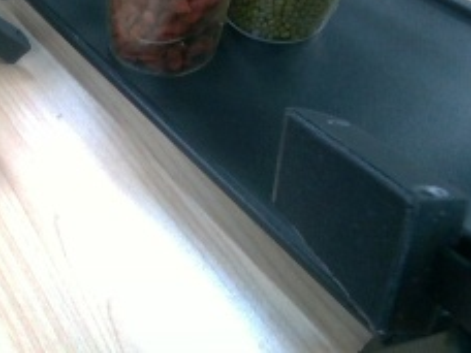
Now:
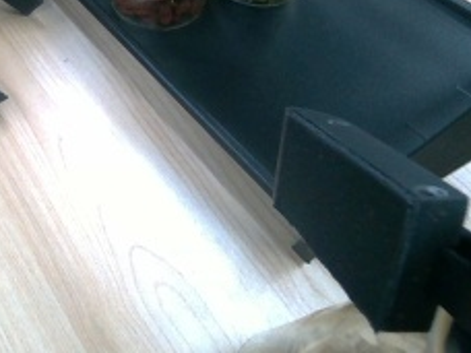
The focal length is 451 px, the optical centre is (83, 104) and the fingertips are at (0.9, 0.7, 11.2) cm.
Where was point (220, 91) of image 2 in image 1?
[245, 149]
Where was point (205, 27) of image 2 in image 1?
[220, 71]
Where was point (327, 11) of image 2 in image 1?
[360, 44]
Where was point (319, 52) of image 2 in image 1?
[357, 95]
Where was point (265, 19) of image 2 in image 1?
[289, 58]
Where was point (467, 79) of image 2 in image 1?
out of view
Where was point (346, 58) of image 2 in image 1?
[390, 101]
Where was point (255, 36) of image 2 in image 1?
[279, 78]
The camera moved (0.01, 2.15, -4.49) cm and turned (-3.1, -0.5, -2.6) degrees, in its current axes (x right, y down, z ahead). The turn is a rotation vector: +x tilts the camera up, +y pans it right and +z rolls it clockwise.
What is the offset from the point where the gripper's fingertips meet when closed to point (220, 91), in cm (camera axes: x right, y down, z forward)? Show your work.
In image 1: (245, 149)
Lens distortion: small
With the camera's turn undone = (245, 149) rotated by (3.1, 0.5, 2.6) degrees = (247, 132)
Shift in y = 132 - 91 = 41 px
Pixels from centre = 132 - 104 = 28 px
Depth = (focal length * move down - pixels from centre * move ahead) / shift = (451 * 2.15 - 28 * (-4.49)) / 41 = (969.65 - (-125.72)) / 41 = 1095.37 / 41 = 26.7 cm
Right of the camera = (x - centre x) * depth / focal length = (220 - 83) * 26.7 / 451 = 8.1 cm
Down from the camera = (y - centre y) * depth / focal length = (91 - 104) * 26.7 / 451 = -0.8 cm
From the fingertips = (right, down, depth) - fingertips = (8.1, -0.8, 26.7) - (0.9, 0.7, 11.2) = (7.2, -1.5, 15.5) cm
Between the fingers? no
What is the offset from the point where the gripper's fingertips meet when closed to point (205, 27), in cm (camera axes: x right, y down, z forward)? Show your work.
In image 1: (220, 71)
Lens distortion: small
With the camera's turn undone = (220, 71) rotated by (3.1, 0.5, 2.6) degrees = (227, 53)
Shift in y = 53 - 27 = 26 px
Pixels from centre = 53 - 104 = -51 px
Depth = (focal length * move down - pixels from centre * move ahead) / shift = (451 * 2.15 - (-51) * (-4.49)) / 26 = (969.65 - 228.99) / 26 = 740.66 / 26 = 28.5 cm
Right of the camera = (x - centre x) * depth / focal length = (205 - 83) * 28.5 / 451 = 7.7 cm
Down from the camera = (y - centre y) * depth / focal length = (27 - 104) * 28.5 / 451 = -4.9 cm
From the fingertips = (right, down, depth) - fingertips = (7.7, -4.9, 28.5) - (0.9, 0.7, 11.2) = (6.8, -5.6, 17.3) cm
Between the fingers? no
